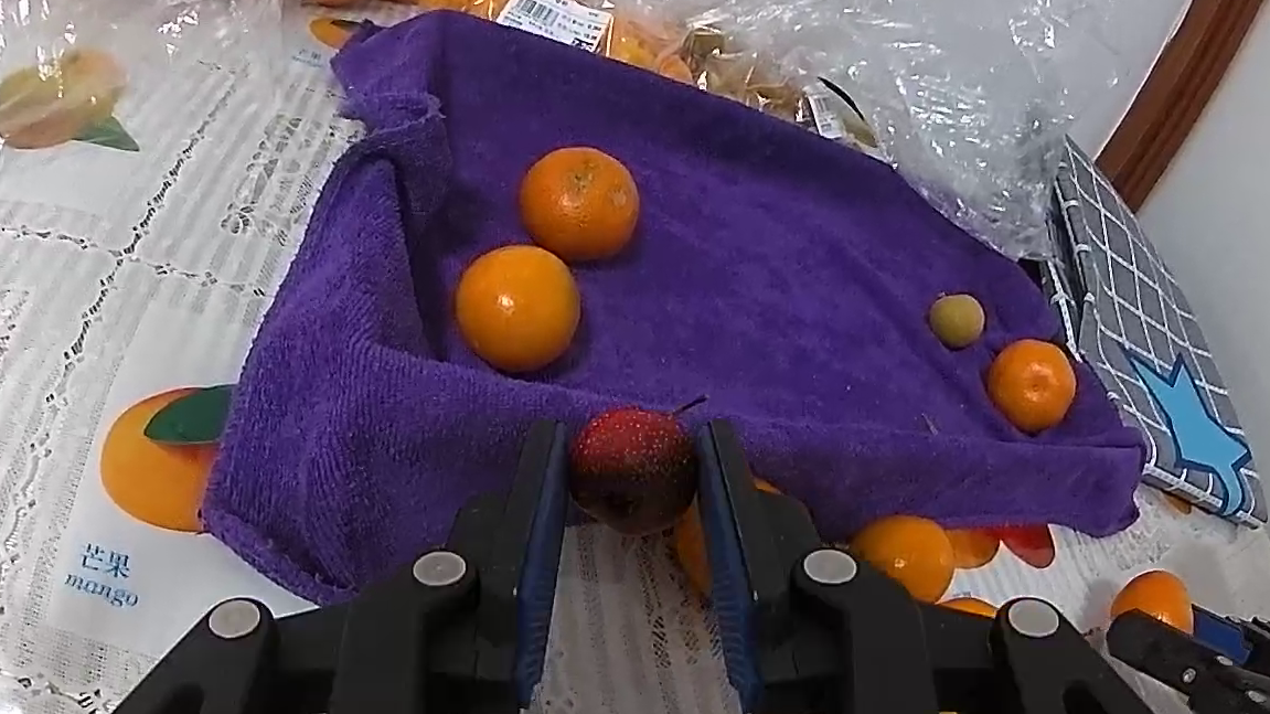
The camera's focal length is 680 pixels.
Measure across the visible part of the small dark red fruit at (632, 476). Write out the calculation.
Actual size: about 2.3 cm
Endpoints: (632, 407), (632, 533)
Apparent size = 533 - 407 = 126 px
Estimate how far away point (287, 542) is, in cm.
11.5
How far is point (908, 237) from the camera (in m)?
0.365
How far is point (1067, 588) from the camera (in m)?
0.212
